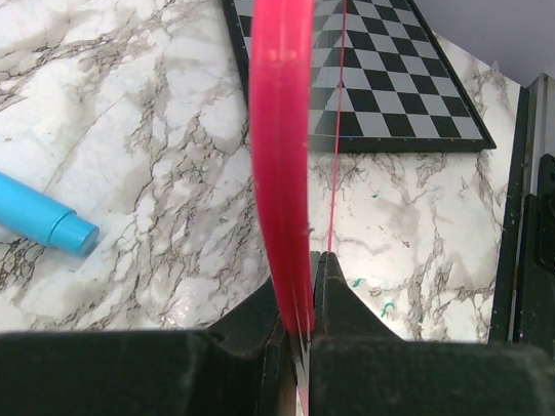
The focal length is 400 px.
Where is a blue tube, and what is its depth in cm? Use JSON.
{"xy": [23, 210], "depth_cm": 27.0}
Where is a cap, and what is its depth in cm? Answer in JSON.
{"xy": [73, 234], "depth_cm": 27.8}
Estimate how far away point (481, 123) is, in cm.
53.3
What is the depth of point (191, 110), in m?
0.398
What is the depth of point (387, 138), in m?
0.450
